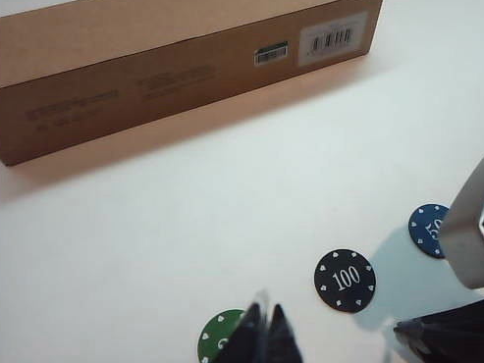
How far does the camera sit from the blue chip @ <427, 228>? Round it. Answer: 30 centimeters
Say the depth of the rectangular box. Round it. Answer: 29 centimeters
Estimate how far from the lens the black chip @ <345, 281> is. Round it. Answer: 28 centimeters
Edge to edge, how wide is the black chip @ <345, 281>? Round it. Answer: 4 centimeters
